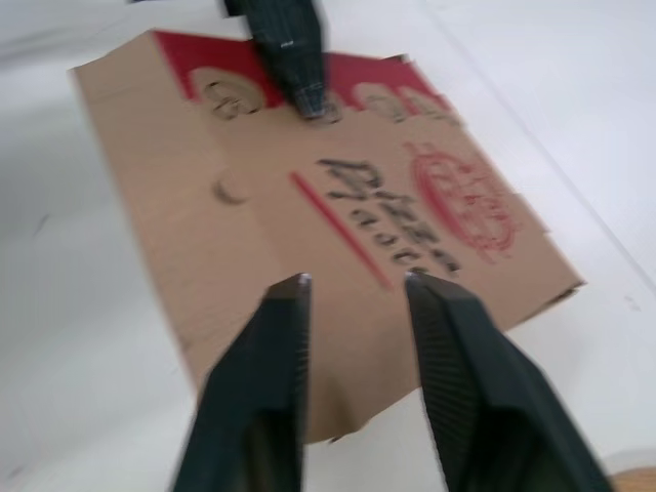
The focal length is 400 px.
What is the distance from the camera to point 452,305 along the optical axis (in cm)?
7.4

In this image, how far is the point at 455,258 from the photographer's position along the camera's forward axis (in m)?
0.167

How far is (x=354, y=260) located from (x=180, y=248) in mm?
56

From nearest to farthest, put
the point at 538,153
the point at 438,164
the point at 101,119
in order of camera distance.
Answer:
the point at 101,119, the point at 438,164, the point at 538,153

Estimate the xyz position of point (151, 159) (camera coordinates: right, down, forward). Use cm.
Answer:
(-5.9, -2.9, 13.2)

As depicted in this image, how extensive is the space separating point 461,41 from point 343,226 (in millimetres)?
312

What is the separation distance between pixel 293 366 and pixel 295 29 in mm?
153

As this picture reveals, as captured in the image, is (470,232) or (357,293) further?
(470,232)

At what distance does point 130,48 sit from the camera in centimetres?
14.6

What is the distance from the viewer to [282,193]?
0.469 feet

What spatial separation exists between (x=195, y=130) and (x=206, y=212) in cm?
3.8

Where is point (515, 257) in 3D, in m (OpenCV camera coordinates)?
(0.089, 0.005, 0.192)

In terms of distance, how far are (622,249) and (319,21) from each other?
0.267 m

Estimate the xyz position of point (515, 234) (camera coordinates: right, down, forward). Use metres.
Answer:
(0.096, -0.007, 0.206)

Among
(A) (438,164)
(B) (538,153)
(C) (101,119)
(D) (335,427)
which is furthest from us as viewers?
(B) (538,153)

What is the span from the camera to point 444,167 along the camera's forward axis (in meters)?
0.209

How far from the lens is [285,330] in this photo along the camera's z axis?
0.231 ft

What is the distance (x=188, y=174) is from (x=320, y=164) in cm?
5.3

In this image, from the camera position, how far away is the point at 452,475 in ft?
0.238

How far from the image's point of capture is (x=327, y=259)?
0.132 meters

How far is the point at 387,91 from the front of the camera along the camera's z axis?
22.9 centimetres

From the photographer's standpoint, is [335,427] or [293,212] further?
[293,212]

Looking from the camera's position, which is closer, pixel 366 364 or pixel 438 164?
pixel 366 364
